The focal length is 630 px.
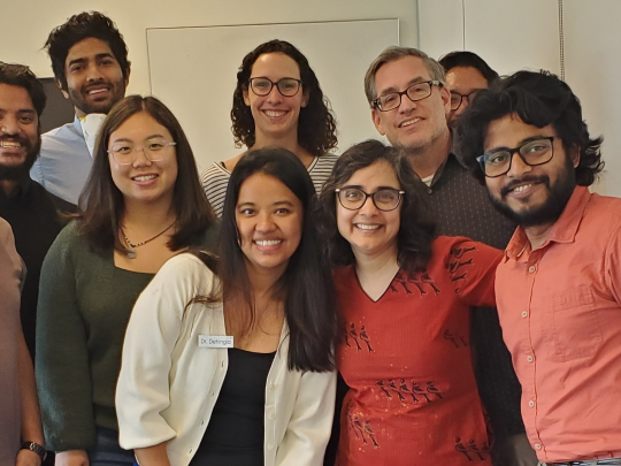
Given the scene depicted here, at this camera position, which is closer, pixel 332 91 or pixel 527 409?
pixel 527 409

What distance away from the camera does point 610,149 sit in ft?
6.94

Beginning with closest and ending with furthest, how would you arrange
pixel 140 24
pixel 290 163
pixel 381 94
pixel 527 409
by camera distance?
pixel 527 409 → pixel 290 163 → pixel 381 94 → pixel 140 24

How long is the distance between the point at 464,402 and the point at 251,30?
144 inches

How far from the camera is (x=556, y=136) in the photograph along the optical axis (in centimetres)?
165

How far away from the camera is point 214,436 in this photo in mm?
1855

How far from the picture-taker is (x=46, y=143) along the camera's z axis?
10.4 feet

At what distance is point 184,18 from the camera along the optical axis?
4680 mm

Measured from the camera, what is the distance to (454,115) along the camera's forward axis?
2755 millimetres

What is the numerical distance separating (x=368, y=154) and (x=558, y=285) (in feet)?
2.17

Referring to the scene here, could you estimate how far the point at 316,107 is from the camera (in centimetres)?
276

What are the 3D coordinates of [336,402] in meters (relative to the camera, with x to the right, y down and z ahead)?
(0.08, 0.54, 2.02)

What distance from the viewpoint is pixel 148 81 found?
15.4ft

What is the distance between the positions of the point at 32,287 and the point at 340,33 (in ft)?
10.6

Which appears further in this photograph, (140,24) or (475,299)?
(140,24)

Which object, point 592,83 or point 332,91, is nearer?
point 592,83

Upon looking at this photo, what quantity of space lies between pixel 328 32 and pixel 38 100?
2.63 m

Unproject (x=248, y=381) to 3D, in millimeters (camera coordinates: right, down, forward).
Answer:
(-181, 436, 1856)

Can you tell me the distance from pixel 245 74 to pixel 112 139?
891 mm

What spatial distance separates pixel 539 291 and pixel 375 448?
629mm

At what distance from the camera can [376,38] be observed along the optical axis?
189 inches

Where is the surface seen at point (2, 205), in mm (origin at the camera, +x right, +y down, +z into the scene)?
(-1211, -109, 2447)

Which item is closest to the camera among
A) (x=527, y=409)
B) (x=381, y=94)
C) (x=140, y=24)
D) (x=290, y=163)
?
(x=527, y=409)
